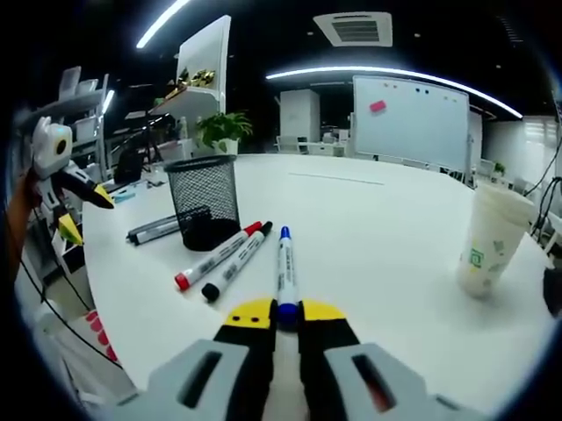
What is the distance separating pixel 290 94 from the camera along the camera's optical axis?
17.134ft

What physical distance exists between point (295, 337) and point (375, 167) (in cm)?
80.8

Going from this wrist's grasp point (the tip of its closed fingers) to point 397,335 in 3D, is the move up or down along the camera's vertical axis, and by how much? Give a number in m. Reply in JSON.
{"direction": "down", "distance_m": 0.031}

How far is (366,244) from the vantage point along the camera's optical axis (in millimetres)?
204

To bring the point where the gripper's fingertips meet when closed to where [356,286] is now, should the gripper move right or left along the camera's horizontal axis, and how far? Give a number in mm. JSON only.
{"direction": "right", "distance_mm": 47}

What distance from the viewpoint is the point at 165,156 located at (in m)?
1.099

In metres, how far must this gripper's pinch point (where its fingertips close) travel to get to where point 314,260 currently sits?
0.056

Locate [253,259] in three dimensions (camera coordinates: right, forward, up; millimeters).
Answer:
(-37, 184, -50)

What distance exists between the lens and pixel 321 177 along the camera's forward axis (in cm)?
54.9

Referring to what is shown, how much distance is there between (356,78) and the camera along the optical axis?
102.0cm

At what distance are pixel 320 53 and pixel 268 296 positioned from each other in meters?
4.021

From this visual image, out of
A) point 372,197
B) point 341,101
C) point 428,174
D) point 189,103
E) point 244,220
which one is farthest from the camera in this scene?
point 341,101

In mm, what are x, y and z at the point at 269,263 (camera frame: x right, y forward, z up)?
(-20, 178, -52)

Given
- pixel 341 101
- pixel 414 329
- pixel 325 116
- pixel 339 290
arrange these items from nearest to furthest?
pixel 414 329 → pixel 339 290 → pixel 341 101 → pixel 325 116

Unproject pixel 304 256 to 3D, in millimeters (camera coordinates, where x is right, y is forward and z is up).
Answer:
(16, 188, -47)

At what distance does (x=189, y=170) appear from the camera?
0.510 feet

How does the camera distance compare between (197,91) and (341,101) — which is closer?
(197,91)

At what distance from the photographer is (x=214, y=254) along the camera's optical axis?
0.552 feet

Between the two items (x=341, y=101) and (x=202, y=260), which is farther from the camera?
(x=341, y=101)

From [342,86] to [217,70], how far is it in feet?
16.192

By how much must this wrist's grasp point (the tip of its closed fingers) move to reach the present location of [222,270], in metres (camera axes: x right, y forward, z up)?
(-0.069, 0.018, 0.004)

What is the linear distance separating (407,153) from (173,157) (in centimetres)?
162.2

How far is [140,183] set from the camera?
0.622 metres

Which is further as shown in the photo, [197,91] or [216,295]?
[197,91]

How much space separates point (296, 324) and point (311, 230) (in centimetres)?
14.3

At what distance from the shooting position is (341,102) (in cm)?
503.0

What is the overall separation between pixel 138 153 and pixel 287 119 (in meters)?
5.649
